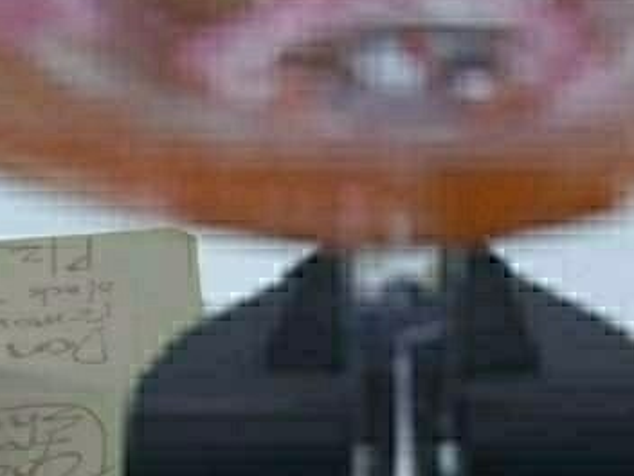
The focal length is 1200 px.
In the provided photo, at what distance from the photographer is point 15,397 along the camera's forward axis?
0.765 meters

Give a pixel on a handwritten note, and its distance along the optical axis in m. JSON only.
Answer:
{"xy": [42, 356], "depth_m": 0.805}

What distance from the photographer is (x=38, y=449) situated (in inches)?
28.28

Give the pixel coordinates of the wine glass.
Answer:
(418, 29)

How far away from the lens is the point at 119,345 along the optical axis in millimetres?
810

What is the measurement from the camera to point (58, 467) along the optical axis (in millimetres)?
702

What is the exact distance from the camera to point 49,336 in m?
0.822
